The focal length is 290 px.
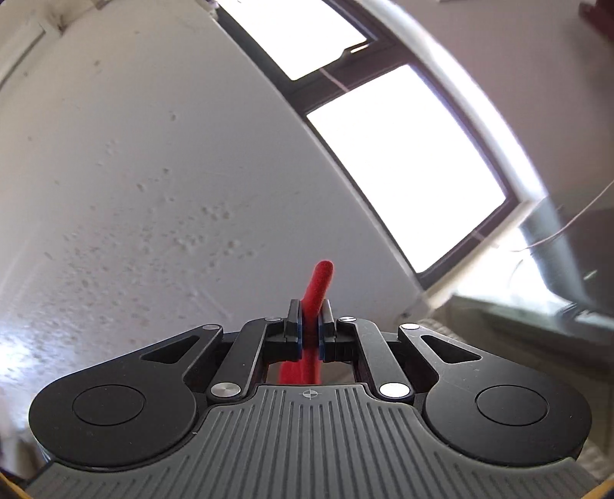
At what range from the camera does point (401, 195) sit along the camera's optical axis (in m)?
0.730

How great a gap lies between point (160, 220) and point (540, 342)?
2.546 ft

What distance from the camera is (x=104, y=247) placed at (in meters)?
0.580

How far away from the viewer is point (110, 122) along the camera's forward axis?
1.930 feet

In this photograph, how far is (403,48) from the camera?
0.721 meters

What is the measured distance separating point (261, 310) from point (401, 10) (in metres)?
0.932

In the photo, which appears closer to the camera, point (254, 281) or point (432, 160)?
point (254, 281)

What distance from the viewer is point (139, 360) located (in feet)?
0.197

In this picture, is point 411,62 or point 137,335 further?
point 411,62

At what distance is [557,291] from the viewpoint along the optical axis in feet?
1.108

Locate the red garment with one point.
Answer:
(320, 280)

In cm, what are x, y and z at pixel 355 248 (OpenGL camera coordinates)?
(8.8, -1.1, -61.0)

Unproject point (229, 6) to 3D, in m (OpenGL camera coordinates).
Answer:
(-0.271, 0.759, -0.653)

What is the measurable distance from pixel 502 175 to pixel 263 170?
70.1cm

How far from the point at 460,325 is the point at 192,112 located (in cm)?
79.4

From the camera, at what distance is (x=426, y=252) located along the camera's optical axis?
731mm

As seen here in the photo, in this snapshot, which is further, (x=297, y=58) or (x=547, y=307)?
(x=297, y=58)

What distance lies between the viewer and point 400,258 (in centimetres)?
64.1

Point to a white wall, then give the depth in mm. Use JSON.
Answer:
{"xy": [153, 191], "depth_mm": 591}
